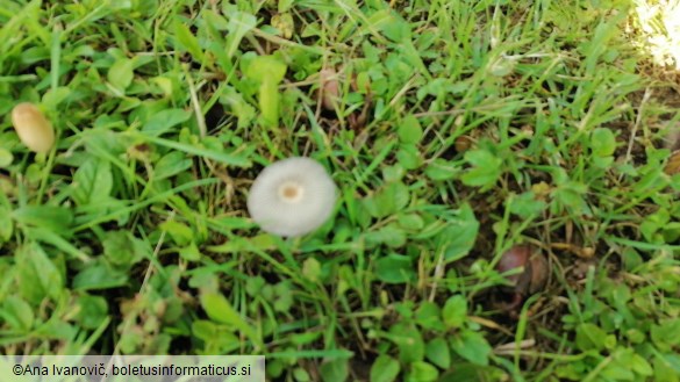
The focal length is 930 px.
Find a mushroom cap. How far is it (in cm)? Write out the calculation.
Position in the image: (292, 196)
Edges: (249, 211), (334, 182)
Span in pixels = sqrt((334 - 249)^2 + (211 - 182)^2) = 90 px
True span ≈ 3.3 cm
Distance = focal length * true span / span in pixels = 930 * 3.3 / 90 = 34.1 cm
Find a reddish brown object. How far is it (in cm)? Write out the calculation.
Position in the image: (527, 275)
Edges: (514, 309), (527, 245)
Span in pixels = sqrt((527 - 514)^2 + (309 - 245)^2) = 65 px
True span ≈ 2.5 cm
Distance = focal length * true span / span in pixels = 930 * 2.5 / 65 = 35.8 cm
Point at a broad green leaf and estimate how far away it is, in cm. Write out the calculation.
Position in the image: (227, 315)
Edges: (201, 295), (260, 341)
Span in pixels = sqrt((260 - 201)^2 + (341 - 295)^2) = 75 px
True span ≈ 2.6 cm
Distance = focal length * true span / span in pixels = 930 * 2.6 / 75 = 32.2 cm
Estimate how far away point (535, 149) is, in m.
0.384
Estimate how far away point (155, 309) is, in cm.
32.7
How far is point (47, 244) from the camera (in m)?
0.340
